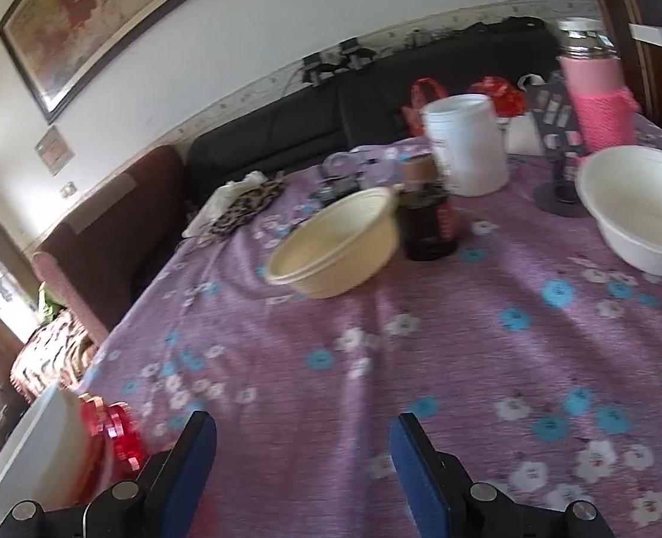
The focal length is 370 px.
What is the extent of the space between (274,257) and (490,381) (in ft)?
0.827

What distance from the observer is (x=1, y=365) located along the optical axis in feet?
6.569

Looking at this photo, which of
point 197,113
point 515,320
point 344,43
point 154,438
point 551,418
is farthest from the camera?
point 197,113

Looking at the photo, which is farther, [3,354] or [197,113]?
[3,354]

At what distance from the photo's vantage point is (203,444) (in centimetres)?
9.7

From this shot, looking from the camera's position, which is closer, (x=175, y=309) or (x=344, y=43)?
(x=175, y=309)

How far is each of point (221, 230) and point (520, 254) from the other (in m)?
0.483

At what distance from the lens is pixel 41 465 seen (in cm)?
14.7

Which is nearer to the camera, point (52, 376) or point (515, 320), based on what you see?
point (515, 320)

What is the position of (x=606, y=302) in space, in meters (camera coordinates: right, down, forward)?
(0.208, 0.015, 0.217)

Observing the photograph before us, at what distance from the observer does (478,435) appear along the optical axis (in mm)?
189

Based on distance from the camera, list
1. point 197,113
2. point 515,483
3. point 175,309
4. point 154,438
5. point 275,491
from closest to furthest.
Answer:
point 515,483 → point 275,491 → point 154,438 → point 175,309 → point 197,113

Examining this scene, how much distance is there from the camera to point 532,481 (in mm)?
152

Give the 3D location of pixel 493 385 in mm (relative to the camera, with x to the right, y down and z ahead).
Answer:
(107, 72, 212)

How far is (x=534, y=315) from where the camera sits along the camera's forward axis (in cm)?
24.0

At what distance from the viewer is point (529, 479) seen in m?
0.153

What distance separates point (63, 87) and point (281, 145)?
5.081ft

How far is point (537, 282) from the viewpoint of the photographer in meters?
0.260

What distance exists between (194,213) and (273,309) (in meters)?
1.444

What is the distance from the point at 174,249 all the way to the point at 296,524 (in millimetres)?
1471

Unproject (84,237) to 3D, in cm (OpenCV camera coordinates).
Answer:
(-96.5, -15.9, 121.2)

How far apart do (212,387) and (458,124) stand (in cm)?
37.1

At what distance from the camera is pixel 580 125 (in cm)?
29.4
